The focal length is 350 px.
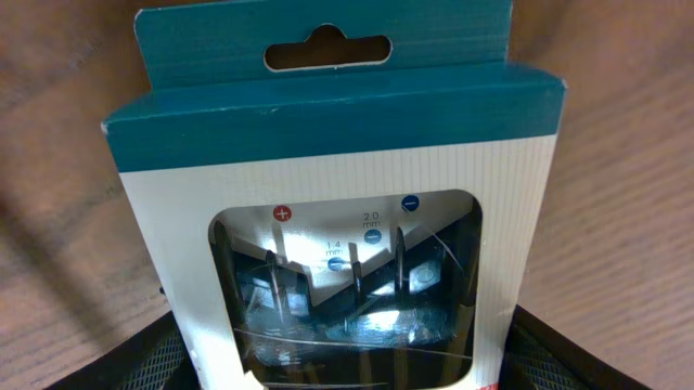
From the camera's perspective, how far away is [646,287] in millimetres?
104

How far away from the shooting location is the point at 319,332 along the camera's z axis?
0.238ft

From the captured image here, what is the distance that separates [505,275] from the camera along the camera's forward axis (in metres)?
0.07

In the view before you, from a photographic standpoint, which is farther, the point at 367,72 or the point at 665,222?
the point at 665,222

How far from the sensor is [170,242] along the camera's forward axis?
0.06 metres

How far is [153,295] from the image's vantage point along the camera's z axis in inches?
3.70

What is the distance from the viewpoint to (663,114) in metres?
0.08

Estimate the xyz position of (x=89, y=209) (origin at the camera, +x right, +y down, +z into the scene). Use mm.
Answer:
(-61, 4, 83)

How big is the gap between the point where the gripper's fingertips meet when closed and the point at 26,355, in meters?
0.09

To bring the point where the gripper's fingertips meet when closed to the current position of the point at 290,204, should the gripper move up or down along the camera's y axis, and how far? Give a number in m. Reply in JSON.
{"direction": "up", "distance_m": 0.033}

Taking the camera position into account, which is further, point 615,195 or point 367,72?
point 615,195

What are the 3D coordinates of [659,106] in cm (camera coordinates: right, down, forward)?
(7.4, -2.0, 8.2)

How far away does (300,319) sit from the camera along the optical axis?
72 mm

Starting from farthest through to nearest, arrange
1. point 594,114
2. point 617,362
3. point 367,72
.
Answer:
1. point 617,362
2. point 594,114
3. point 367,72

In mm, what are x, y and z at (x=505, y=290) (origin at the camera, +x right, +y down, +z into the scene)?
(31, 19, 68)

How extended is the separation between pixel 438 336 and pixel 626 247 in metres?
0.07

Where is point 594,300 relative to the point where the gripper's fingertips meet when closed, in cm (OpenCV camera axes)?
(7.6, -0.3, 1.0)

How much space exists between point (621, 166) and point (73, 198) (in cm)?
13.4

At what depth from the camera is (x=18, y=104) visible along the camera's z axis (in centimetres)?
7.3

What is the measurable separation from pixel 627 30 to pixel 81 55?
11.4cm

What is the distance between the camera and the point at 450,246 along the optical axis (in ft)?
0.22

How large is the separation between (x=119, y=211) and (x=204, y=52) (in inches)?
1.86

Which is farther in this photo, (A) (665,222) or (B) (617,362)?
(B) (617,362)

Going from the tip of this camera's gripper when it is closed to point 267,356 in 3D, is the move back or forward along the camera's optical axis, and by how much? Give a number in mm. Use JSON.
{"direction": "back", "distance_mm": 21}

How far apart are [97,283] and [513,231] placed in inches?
3.96

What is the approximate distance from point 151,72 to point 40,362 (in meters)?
0.10

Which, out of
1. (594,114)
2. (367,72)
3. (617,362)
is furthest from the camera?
(617,362)
